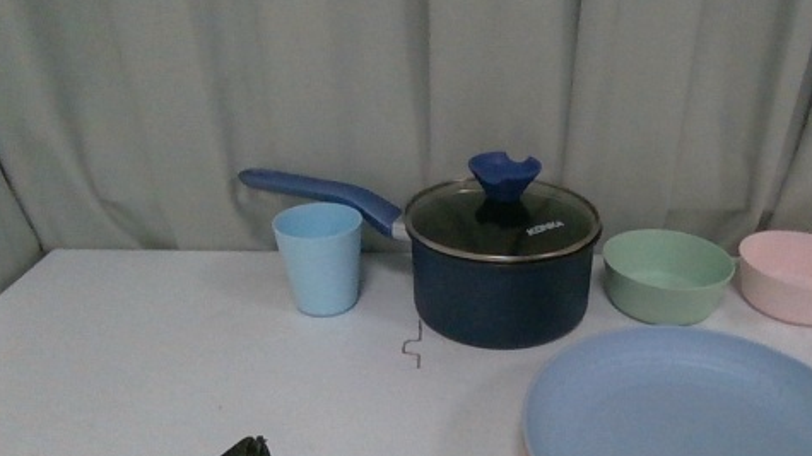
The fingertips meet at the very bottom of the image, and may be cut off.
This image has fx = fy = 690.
**Do you know how far the fingertips are from the blue plate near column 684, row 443?**
approximately 0.389 m

